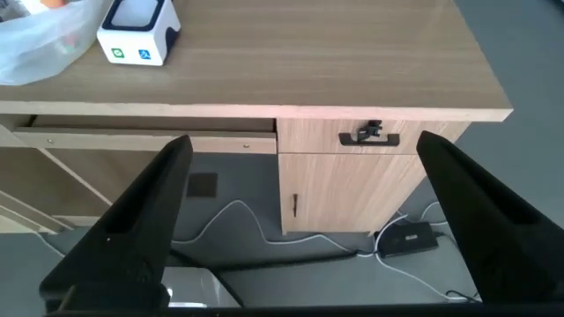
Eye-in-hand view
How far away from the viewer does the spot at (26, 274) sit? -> 81.3 cm, roughly.
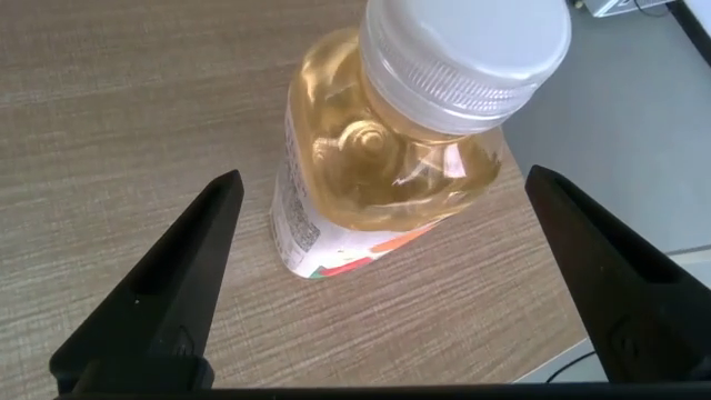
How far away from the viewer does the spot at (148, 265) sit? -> 7.9 cm, roughly.
